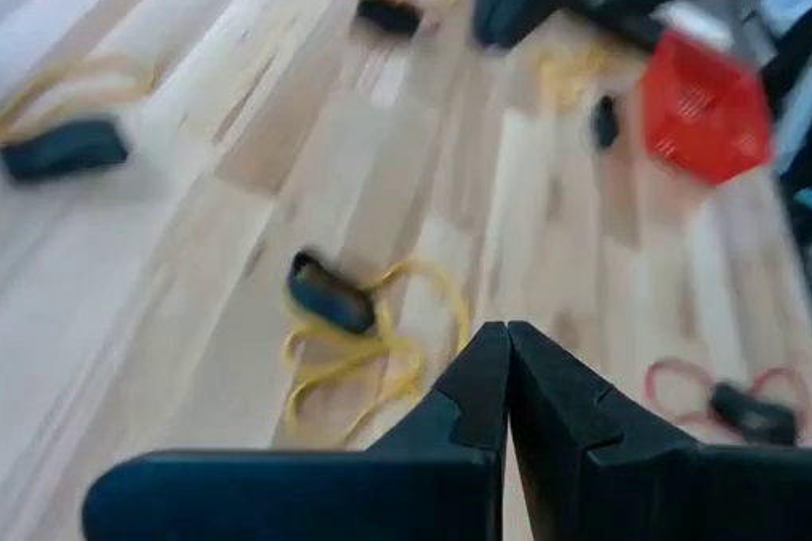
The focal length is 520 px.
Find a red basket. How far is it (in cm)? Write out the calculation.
Position in the image: (718, 140)
Edge pixels: (642, 81), (770, 145)
Size in the image = sqrt((770 - 642)^2 + (145 - 81)^2) = 143 px
True size: about 13.5 cm
Distance = focal length * true size / size in the image = 520 * 13.5 / 143 = 49.1 cm
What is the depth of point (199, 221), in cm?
27.8
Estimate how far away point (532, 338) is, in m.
0.10
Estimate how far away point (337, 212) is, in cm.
31.7
